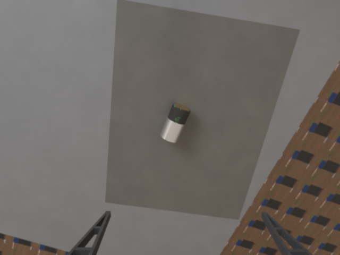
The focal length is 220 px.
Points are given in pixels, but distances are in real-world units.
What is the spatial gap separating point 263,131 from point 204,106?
119mm

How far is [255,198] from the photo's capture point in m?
1.41

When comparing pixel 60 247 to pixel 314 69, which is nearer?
pixel 314 69

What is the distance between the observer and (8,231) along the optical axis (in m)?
0.49

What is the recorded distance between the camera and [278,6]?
1.094 feet

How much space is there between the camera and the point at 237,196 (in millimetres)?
452

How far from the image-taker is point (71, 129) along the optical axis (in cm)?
40.6

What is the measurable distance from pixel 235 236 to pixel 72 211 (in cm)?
137.2

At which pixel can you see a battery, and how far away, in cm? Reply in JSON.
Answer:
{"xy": [175, 122], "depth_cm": 36.4}

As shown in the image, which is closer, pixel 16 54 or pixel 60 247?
pixel 16 54

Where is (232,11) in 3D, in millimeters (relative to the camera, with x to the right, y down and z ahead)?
(97, -178, 336)

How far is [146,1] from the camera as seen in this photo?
1.093 feet

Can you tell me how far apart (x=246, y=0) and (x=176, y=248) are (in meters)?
0.51

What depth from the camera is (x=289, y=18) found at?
33.9 centimetres

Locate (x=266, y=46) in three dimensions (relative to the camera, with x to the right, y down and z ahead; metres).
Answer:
(0.155, -0.131, 0.353)

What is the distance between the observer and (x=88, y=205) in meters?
0.46

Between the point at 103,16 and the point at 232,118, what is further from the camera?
the point at 232,118

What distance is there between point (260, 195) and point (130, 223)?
116.0 cm
